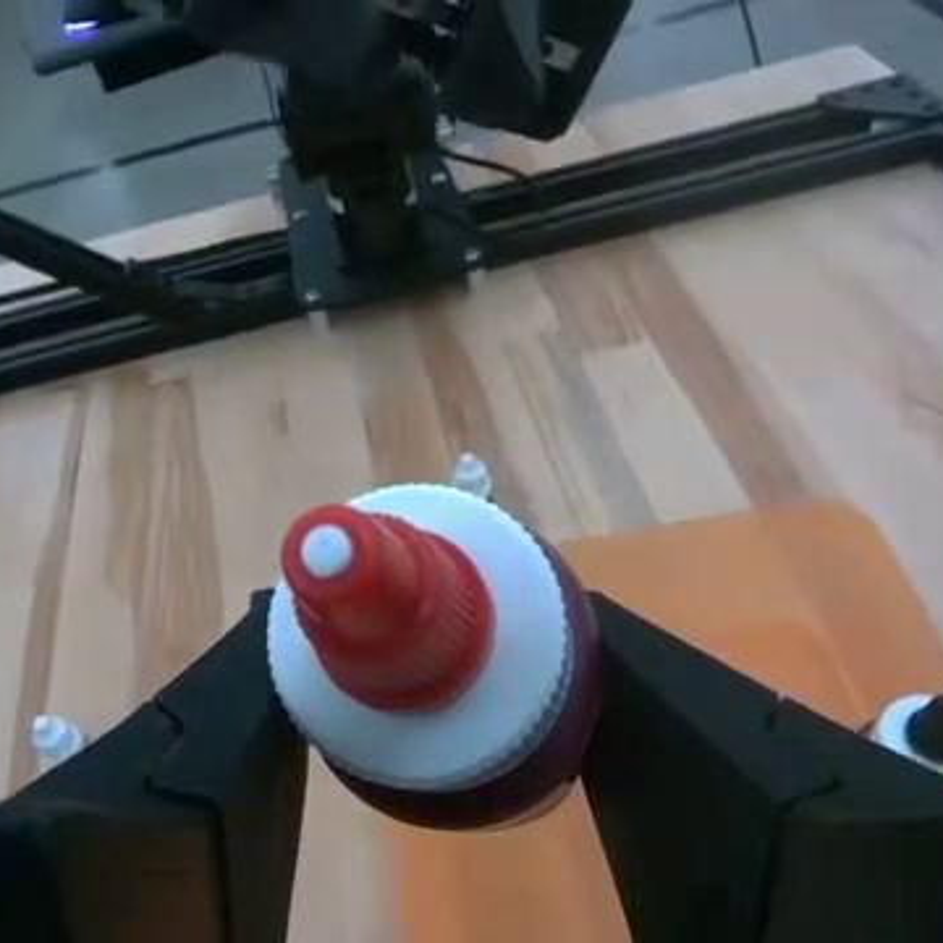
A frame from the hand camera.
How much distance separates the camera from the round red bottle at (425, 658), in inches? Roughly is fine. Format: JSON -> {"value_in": 3}
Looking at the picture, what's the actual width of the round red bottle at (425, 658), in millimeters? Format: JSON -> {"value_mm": 33}
